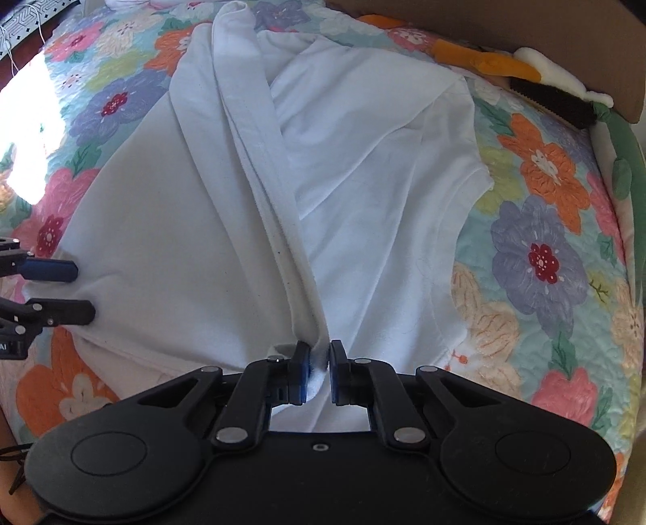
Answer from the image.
| the spot at pixel x=427, y=274 to the spot at pixel x=229, y=326 depth separation (centimeters) | 5.4 |
| the spot at pixel x=515, y=213 to the spot at pixel x=221, y=215 depth separation (centimeters) | 8.8 |
| the spot at pixel x=152, y=81 to the spot at pixel x=529, y=340 depth separation (centimeters) | 7.1 |
| Distance (the spot at pixel x=221, y=215, the spot at pixel x=427, y=274) (centimeters) | 16.3 |
| the spot at pixel x=268, y=271 depth (centimeters) | 18.1 |
